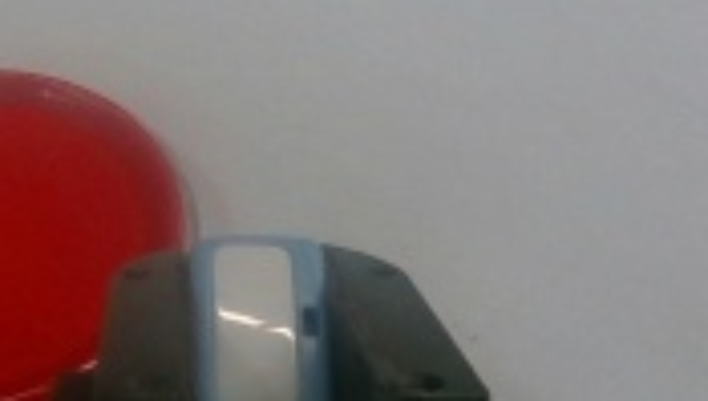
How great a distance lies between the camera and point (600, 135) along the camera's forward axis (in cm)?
20.0

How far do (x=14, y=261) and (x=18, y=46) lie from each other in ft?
0.23

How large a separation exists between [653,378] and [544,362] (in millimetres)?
19

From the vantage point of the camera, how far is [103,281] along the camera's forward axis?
14.0cm

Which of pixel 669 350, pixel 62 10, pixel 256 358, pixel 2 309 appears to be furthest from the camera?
pixel 62 10

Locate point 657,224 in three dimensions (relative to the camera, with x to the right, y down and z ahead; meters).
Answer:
(0.057, 0.005, 0.187)

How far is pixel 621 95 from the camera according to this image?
0.21 metres

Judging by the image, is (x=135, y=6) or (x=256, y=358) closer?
(x=256, y=358)

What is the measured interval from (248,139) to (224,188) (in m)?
0.01

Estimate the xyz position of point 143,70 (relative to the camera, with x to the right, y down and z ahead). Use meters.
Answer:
(-0.046, -0.029, 0.191)

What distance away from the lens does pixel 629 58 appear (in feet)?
0.71

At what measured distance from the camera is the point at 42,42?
0.630 feet

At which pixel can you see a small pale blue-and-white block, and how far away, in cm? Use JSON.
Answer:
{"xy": [252, 354], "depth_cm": 9.1}

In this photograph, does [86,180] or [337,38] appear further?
[337,38]

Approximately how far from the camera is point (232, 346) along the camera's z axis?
0.09 metres

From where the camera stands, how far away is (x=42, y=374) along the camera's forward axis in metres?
0.13

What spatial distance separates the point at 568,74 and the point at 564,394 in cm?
8.1

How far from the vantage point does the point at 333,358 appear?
0.295 feet
